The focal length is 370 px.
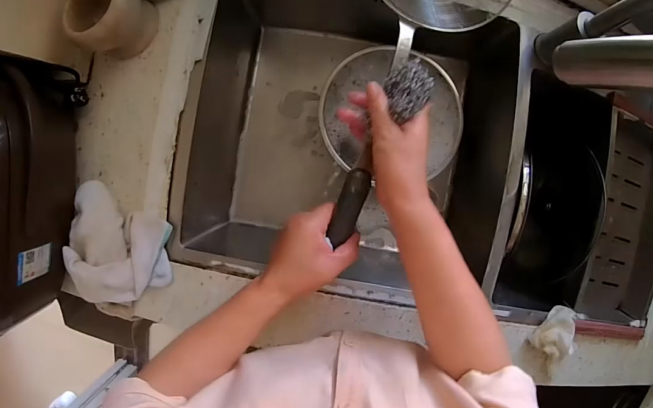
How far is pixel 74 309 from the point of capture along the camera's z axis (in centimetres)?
63.2

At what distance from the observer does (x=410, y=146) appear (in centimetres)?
32.6

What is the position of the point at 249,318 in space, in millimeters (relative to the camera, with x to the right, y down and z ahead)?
(-76, 114, 355)

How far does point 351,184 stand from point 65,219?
36.7 centimetres

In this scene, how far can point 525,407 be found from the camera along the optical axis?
0.836 feet

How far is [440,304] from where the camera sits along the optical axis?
32.1 cm

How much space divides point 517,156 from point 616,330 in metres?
0.356

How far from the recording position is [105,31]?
343mm

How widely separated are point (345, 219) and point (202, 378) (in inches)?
8.48

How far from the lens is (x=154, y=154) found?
453 mm

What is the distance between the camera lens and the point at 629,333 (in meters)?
0.460

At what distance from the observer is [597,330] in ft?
1.490

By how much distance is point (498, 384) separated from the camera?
0.278 metres

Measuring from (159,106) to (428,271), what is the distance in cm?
38.3

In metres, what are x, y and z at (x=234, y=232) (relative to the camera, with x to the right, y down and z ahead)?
(-0.172, 0.053, 0.688)

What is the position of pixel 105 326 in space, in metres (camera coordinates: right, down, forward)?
(-0.478, 0.263, 0.677)

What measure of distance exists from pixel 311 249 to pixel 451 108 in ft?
1.208
